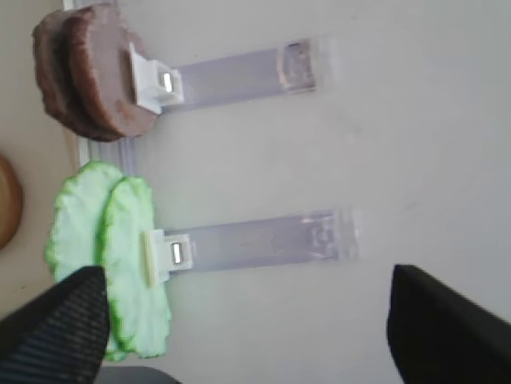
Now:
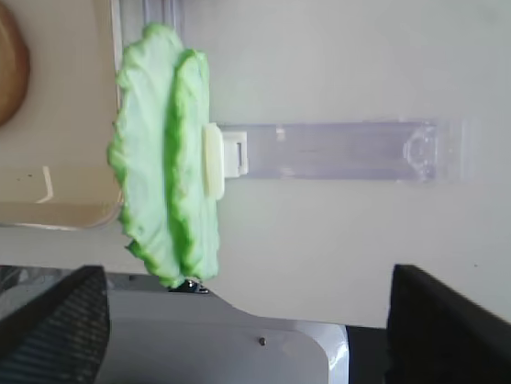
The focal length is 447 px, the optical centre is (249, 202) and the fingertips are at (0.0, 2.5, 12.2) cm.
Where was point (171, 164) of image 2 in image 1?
[99, 259]
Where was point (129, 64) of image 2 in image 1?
[64, 192]
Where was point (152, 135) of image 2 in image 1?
[84, 238]
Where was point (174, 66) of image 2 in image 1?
[109, 189]
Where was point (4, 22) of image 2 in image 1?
[3, 170]
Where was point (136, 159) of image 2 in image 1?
[66, 256]
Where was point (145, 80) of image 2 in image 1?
[77, 201]
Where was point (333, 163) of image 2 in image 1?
[258, 252]
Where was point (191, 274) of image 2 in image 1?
[128, 349]
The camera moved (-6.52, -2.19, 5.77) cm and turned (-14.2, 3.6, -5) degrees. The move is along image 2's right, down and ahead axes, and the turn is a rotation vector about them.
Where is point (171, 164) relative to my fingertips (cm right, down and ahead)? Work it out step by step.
Same point in image 1: (99, 259)
Lens distortion: small
Without the rotation = (99, 259) rotated by (14.2, -3.6, 5) degrees = (67, 133)
Disparity in x = 67 - 171 = -104 px
Pixels from centre = 67 - 249 = -182 px
Depth = (focal length · move right - pixels from centre · move ahead) / disparity = (447 · (-6.52) - (-182) · 5.77) / (-104) = (-2914.44 - (-1050.14)) / (-104) = -1864.3 / (-104) = 17.9 cm
Right of the camera = (x - centre x) · depth / focal length = (171 - 249) · 17.9 / 447 = -3.1 cm
Down from the camera = (y - centre y) · depth / focal length = (164 - 202) · 17.9 / 447 = -1.5 cm
From the fingertips = (right, down, depth) - fingertips = (-3.1, -1.5, 17.9) - (0.0, 2.5, 12.2) = (-3.1, -4.0, 5.7) cm
If I closed now, would that point be between the fingertips? no
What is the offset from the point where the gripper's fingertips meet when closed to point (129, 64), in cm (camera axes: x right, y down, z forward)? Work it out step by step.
Same point in image 1: (64, 192)
Lens distortion: small
Without the rotation = (64, 192) rotated by (14.2, -3.6, 5) degrees = (28, 57)
Disparity in x = 28 - 129 = -101 px
Pixels from centre = 28 - 249 = -221 px
Depth = (focal length · move right - pixels from centre · move ahead) / disparity = (447 · (-6.52) - (-221) · 5.77) / (-101) = (-2914.44 - (-1275.17)) / (-101) = -1639.27 / (-101) = 16.2 cm
Right of the camera = (x - centre x) · depth / focal length = (129 - 249) · 16.2 / 447 = -4.3 cm
Down from the camera = (y - centre y) · depth / focal length = (64 - 202) · 16.2 / 447 = -5.0 cm
From the fingertips = (right, down, depth) - fingertips = (-4.3, -5.0, 16.2) - (0.0, 2.5, 12.2) = (-4.3, -7.5, 4.0) cm
If I closed now, would that point be between the fingertips? no
